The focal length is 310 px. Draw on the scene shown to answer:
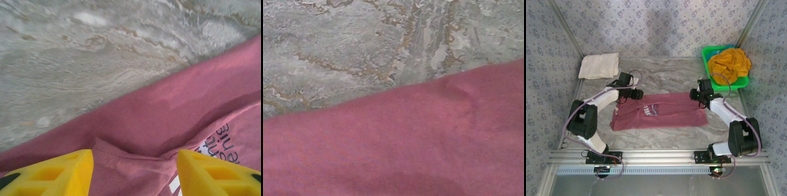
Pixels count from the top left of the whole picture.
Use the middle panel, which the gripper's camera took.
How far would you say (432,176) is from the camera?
0.597 ft

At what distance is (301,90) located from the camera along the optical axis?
0.726ft

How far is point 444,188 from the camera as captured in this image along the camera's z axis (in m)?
0.178

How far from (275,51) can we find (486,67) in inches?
6.09

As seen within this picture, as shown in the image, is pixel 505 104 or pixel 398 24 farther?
pixel 398 24

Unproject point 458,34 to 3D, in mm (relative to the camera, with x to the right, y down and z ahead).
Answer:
(41, -40, 197)

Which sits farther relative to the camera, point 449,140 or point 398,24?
point 398,24

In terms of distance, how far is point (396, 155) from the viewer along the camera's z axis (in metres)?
0.191

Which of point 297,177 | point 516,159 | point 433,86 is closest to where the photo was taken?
point 516,159

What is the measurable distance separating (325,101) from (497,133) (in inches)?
4.50

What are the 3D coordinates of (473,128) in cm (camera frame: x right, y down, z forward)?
(4.5, 1.7, 17.4)

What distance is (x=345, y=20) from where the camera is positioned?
223 millimetres

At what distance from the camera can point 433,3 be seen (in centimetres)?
20.6

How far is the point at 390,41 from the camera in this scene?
0.209 meters

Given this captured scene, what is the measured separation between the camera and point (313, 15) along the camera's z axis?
0.761 feet

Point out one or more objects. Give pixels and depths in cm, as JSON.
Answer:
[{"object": "shirt", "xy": [400, 152], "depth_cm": 19.1}]

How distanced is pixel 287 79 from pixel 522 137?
162 mm

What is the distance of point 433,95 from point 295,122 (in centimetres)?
10.0
